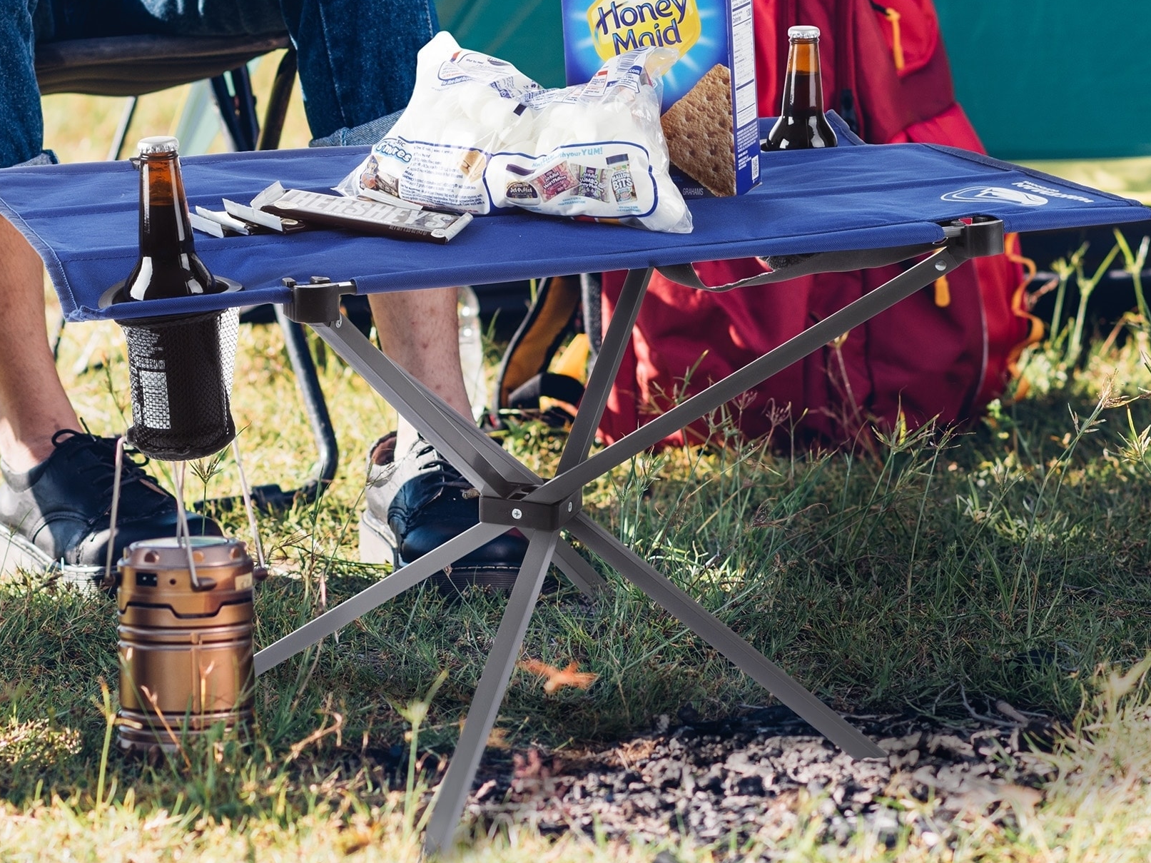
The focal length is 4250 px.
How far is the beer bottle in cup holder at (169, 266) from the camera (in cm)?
271.0
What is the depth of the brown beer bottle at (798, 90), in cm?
300.0
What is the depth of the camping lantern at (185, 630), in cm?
273.0
